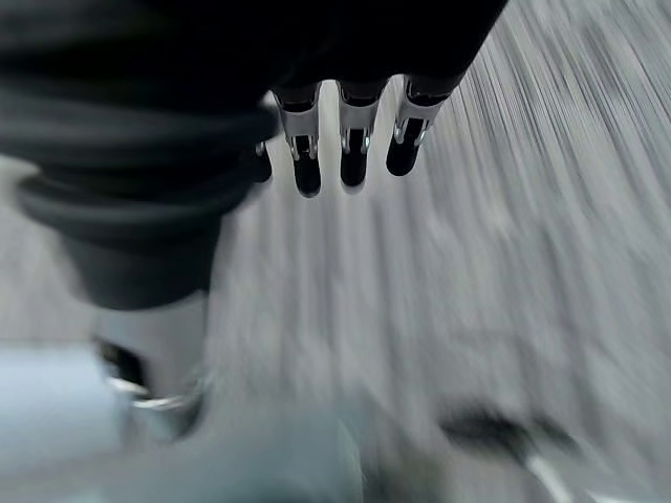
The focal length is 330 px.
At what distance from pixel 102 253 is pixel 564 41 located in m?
1.017

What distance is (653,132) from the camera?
63.9cm

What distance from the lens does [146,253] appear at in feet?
0.346

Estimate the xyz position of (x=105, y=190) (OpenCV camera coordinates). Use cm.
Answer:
(-5.1, -1.8, 7.8)

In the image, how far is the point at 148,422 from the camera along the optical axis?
18.7 cm

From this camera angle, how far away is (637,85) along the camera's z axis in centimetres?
66.7

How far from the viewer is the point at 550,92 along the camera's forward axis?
0.696 meters

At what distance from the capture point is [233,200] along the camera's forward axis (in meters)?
0.069

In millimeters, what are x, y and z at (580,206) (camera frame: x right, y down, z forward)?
(488, -112, 618)

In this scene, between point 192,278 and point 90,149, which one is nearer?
point 90,149

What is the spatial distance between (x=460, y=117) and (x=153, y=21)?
80.6 centimetres

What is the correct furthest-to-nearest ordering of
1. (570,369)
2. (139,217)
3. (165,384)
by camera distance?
(570,369) → (165,384) → (139,217)

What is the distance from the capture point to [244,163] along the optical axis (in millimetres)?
63

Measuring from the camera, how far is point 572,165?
0.643m

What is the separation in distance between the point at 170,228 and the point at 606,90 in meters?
0.944

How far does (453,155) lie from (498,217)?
162mm

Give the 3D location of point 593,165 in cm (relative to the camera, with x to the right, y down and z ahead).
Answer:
(53.0, -19.7, 63.6)

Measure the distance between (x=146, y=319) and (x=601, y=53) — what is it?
101.8 centimetres

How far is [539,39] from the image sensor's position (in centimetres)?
74.5

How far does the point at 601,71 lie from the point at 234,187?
97.0 cm

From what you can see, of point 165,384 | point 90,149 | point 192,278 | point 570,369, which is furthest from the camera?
point 570,369

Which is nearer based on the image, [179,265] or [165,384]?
[179,265]

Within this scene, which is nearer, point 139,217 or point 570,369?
point 139,217
